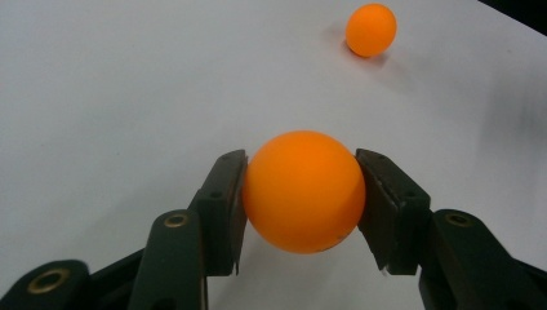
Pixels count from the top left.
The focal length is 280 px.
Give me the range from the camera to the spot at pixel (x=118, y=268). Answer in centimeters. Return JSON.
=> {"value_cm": 6.3}
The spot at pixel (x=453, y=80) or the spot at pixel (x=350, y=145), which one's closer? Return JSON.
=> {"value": "spot at pixel (x=350, y=145)"}
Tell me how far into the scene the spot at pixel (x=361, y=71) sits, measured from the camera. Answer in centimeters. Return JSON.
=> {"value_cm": 22.9}
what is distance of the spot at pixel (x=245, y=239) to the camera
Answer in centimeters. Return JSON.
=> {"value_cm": 13.9}
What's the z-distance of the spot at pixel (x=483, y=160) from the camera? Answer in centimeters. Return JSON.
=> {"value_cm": 20.6}
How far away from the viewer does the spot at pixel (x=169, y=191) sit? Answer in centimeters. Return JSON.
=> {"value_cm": 14.3}
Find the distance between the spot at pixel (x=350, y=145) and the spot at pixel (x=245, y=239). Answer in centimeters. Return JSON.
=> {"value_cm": 9.3}
